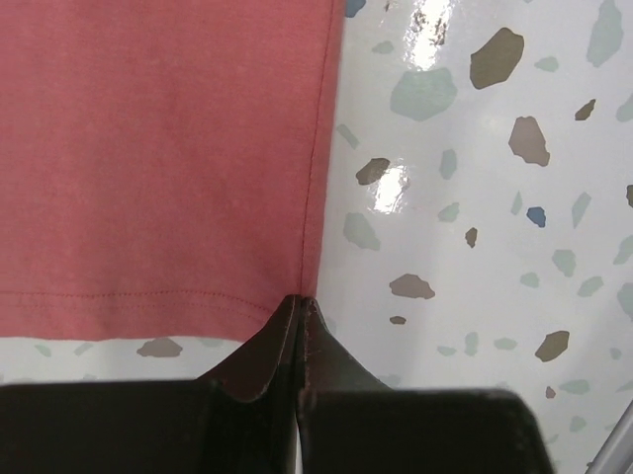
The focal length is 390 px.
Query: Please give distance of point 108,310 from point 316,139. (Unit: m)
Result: approximately 0.114 meters
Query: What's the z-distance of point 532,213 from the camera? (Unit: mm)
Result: approximately 158 millimeters
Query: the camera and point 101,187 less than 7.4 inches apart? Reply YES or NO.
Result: YES
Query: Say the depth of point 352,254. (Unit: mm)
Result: approximately 163 millimeters
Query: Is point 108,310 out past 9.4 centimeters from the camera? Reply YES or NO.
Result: YES
